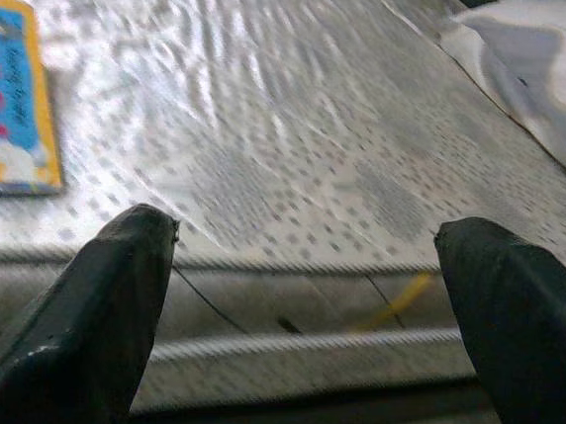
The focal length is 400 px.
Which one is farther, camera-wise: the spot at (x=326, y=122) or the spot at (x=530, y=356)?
the spot at (x=326, y=122)
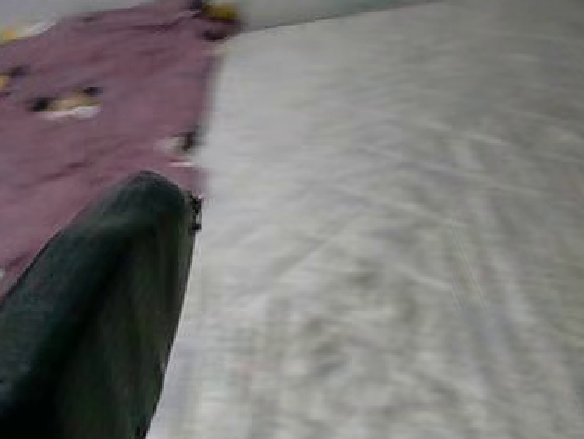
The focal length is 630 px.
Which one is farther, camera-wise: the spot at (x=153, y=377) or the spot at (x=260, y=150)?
the spot at (x=260, y=150)
